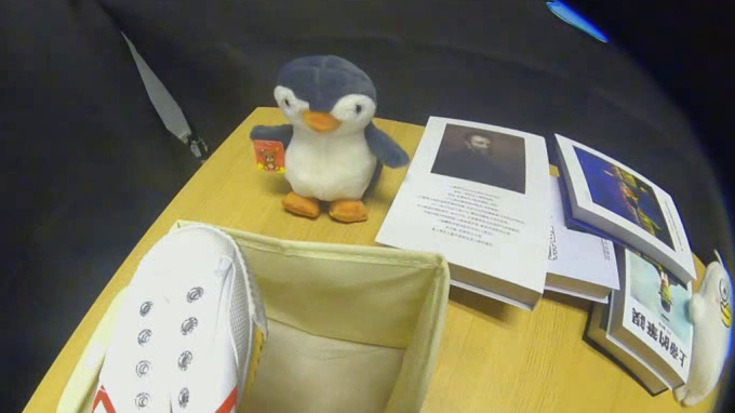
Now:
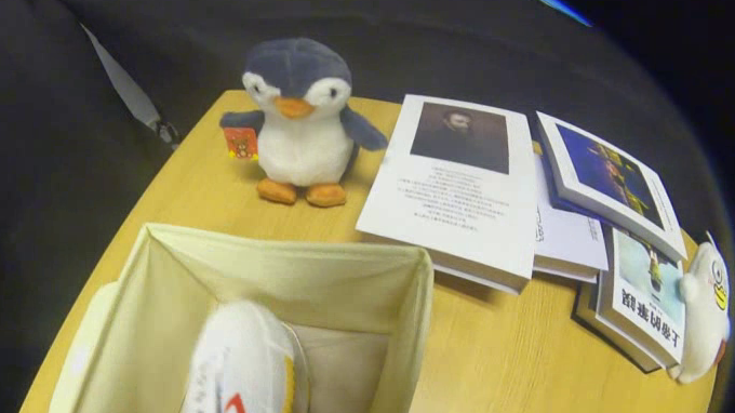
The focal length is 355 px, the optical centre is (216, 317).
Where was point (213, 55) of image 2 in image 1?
[247, 72]
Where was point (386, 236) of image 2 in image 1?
[404, 248]
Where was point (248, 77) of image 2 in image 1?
[279, 90]
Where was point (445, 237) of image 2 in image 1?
[462, 252]
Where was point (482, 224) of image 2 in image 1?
[497, 241]
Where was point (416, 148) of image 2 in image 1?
[437, 167]
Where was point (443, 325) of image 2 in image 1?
[456, 342]
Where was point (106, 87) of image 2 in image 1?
[142, 96]
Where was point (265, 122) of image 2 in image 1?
[293, 136]
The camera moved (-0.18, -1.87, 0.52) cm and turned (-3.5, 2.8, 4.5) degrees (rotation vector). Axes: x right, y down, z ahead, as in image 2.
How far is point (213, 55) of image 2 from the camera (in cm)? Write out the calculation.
Same point in image 1: (247, 72)
Lens distortion: too large to triangulate
Depth ~ 54.4 cm
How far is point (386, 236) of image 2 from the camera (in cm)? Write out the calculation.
Same point in image 1: (404, 248)
Lens distortion: too large to triangulate
Depth ~ 28.8 cm
